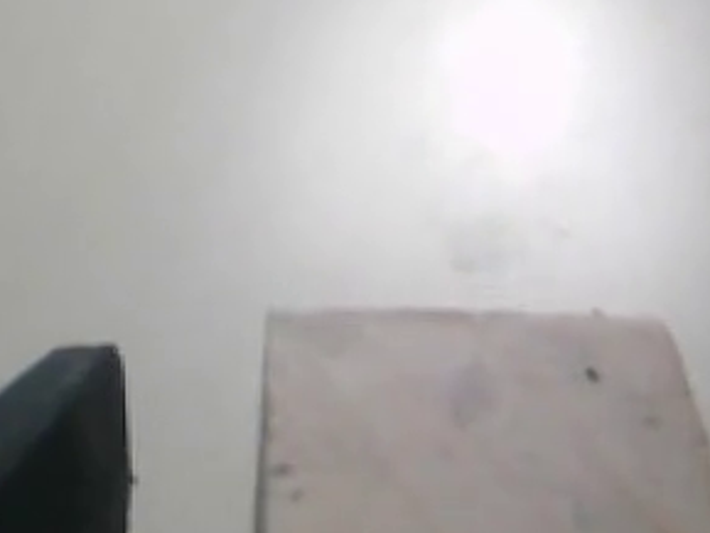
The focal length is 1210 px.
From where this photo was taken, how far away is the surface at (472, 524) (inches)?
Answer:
3.7 in
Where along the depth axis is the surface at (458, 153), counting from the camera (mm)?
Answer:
524 mm
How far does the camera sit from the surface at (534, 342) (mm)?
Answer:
111 mm
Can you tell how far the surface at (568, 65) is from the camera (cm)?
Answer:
58.9 cm
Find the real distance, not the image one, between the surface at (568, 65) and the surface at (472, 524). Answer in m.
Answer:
0.517 m
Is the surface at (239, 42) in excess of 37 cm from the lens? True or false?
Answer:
True
